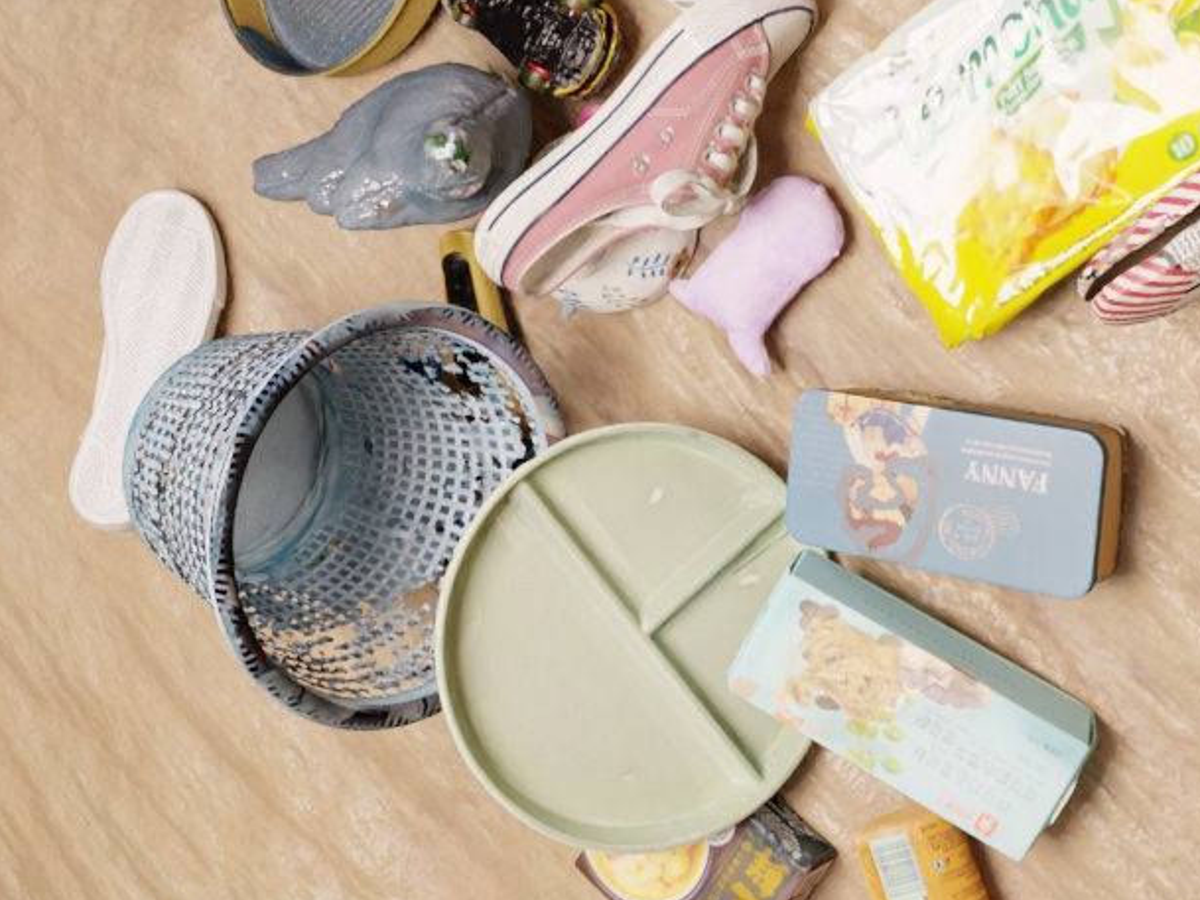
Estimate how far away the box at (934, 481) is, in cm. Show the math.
Opposite edges: (788, 463), (1120, 517)
Real span: about 17.4 cm
Span in pixels = sqrt((1120 - 788)^2 + (517 - 463)^2) = 336 px
Focal length: about 1810 px
Distance from the camera = focal length * real span / span in pixels = 1810 * 17.4 / 336 = 93.7 cm
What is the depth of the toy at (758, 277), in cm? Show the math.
Opposite edges: (826, 189), (704, 318)
Real span: about 10.0 cm
Span in pixels = sqrt((826 - 704)^2 + (318 - 189)^2) = 178 px
Distance from the camera = focal length * real span / span in pixels = 1810 * 10.0 / 178 = 101.7 cm
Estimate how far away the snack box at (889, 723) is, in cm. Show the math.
Opposite edges: (759, 614), (1071, 795)
Real span: about 18.6 cm
Span in pixels = sqrt((1071 - 759)^2 + (795 - 614)^2) = 361 px
Distance from the camera = focal length * real span / span in pixels = 1810 * 18.6 / 361 = 93.3 cm
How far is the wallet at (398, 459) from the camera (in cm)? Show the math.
Opposite edges: (406, 335), (409, 588)
Real span: about 16.0 cm
Span in pixels = sqrt((409 - 406)^2 + (588 - 335)^2) = 253 px
Distance from the camera = focal length * real span / span in pixels = 1810 * 16.0 / 253 = 114.5 cm
